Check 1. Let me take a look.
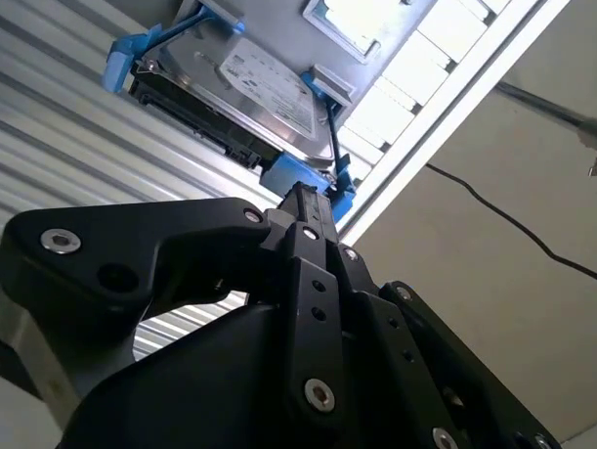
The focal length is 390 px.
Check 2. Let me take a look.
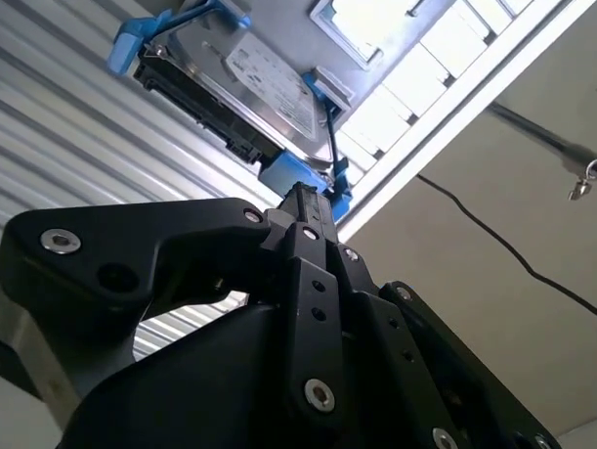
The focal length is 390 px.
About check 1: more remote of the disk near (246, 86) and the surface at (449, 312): The surface at (449, 312).
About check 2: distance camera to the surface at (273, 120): 17.7 cm.
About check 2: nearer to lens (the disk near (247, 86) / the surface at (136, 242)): The surface at (136, 242).
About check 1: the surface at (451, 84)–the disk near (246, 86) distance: 19.5 cm.
